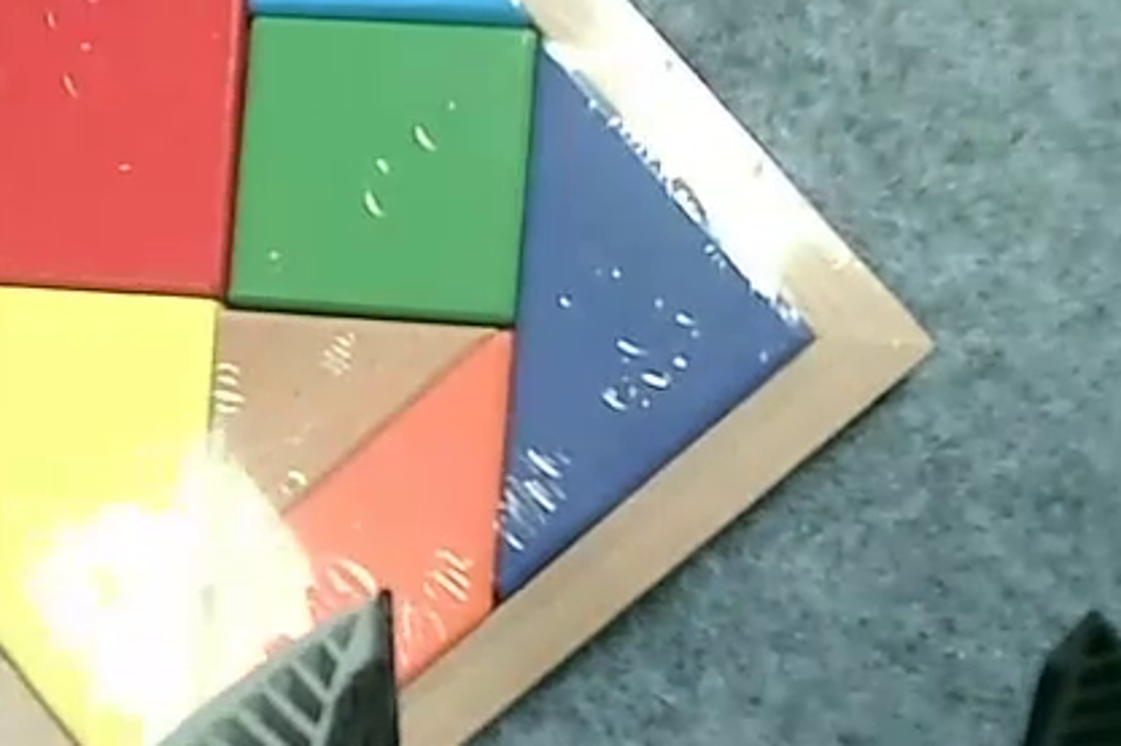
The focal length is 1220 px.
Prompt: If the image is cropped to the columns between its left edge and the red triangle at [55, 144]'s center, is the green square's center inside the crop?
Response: no

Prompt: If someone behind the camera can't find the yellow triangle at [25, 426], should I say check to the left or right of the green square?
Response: left

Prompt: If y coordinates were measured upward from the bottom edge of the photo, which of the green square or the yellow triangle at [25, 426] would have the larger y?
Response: the green square

